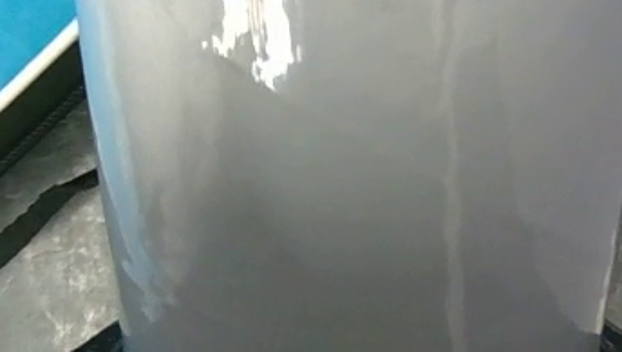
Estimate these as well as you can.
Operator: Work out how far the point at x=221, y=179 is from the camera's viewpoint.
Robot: 7.0 cm
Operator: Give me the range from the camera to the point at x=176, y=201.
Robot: 7.4 cm
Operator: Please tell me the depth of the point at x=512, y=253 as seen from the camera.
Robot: 7.2 cm
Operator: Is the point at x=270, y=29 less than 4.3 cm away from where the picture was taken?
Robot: No
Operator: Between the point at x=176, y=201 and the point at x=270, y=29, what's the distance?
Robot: 2.0 cm
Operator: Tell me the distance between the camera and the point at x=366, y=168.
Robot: 6.7 cm
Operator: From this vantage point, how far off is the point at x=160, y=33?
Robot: 6.9 cm
